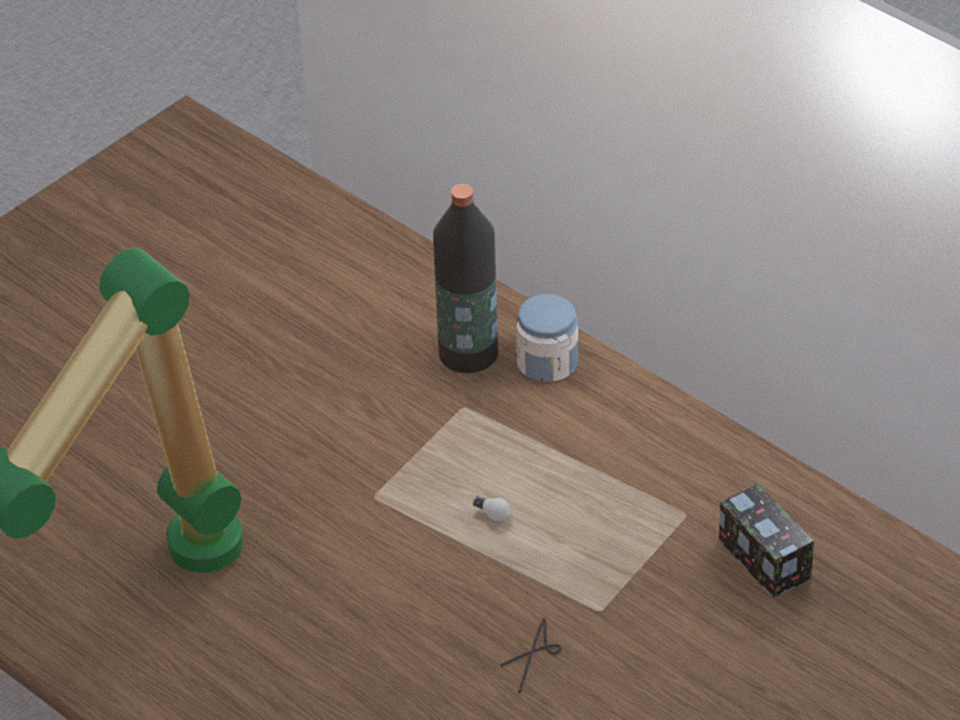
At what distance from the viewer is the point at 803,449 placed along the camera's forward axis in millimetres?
4824

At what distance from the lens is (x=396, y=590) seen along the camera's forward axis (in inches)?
165.96

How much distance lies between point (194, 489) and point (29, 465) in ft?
1.409

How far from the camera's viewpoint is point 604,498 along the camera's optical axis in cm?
433.0

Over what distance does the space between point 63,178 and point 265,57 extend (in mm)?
1295

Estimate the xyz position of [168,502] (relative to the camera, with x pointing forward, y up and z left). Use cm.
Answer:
(420.3, -19.3, 42.2)

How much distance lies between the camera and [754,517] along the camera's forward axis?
4.191 metres

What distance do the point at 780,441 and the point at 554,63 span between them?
27.19 inches

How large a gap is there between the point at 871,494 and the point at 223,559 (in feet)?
3.574

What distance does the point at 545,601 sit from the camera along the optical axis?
419.4 centimetres

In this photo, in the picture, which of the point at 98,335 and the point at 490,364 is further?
the point at 490,364

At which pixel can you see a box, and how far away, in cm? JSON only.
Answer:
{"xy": [766, 540], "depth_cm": 416.0}

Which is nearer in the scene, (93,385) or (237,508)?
(93,385)

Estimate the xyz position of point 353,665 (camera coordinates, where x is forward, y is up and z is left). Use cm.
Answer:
(412.1, -40.5, 16.8)

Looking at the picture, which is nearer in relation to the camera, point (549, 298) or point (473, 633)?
point (473, 633)

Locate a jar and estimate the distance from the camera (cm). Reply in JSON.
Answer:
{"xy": [547, 338], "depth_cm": 444.0}

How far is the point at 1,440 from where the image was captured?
4.444 metres

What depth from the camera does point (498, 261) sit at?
16.843 feet

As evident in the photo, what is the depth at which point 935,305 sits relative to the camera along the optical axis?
4419mm
